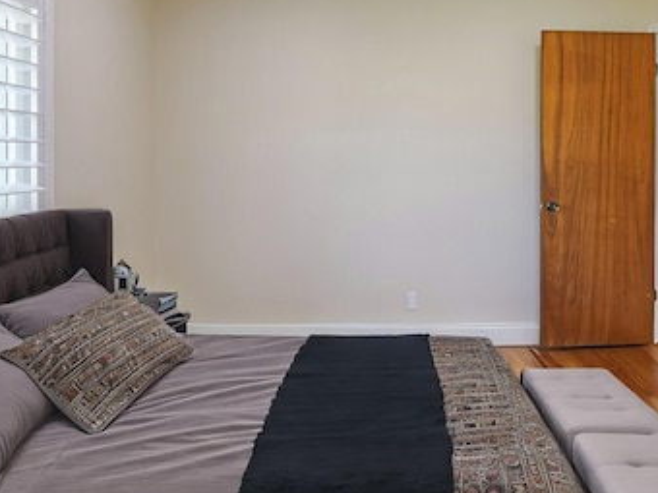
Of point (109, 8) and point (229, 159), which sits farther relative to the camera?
point (229, 159)

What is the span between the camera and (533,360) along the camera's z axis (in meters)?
4.01

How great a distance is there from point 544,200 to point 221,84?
7.97 feet

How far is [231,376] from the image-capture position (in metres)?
2.31

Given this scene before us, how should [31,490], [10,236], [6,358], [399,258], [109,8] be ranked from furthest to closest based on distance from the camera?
[399,258] > [109,8] > [10,236] > [6,358] > [31,490]

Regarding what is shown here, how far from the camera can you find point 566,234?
13.5 ft

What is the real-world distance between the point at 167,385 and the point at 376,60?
279 centimetres

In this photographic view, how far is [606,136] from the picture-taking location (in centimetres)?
400

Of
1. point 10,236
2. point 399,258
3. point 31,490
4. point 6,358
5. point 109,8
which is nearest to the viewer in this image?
point 31,490

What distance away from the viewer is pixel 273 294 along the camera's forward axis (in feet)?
14.7

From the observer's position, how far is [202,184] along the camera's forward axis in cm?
443

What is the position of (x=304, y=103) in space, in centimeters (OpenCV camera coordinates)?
(-17, -103, 427)

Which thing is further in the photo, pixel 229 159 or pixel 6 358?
pixel 229 159

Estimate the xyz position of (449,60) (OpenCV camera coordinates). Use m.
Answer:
(0.87, -1.33, 4.14)

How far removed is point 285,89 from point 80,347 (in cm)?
264

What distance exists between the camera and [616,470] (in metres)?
1.75

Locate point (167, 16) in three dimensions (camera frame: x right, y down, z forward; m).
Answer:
(-1.15, -1.66, 4.30)

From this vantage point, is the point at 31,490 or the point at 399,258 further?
the point at 399,258

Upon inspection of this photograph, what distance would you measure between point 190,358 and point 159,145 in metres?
2.34

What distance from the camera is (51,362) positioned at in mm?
2029

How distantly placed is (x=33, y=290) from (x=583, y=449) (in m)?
2.24

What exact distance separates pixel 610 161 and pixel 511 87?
2.81ft

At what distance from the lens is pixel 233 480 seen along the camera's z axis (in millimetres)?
1629
